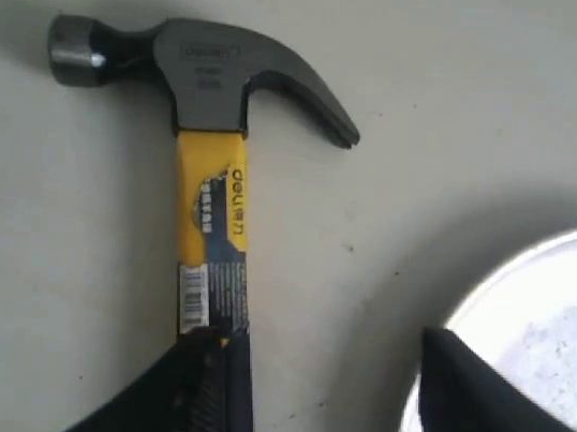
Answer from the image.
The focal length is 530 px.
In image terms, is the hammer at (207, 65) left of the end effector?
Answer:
Yep.
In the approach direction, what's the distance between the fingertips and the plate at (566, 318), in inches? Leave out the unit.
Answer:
3.6
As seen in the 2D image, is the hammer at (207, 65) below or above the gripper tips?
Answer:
Above.
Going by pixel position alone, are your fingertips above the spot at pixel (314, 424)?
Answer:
Yep.
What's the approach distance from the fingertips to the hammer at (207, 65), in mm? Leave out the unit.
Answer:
88
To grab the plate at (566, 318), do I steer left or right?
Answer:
right
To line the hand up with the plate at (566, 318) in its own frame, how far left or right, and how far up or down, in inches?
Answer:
right by 3.9 and down by 1.7
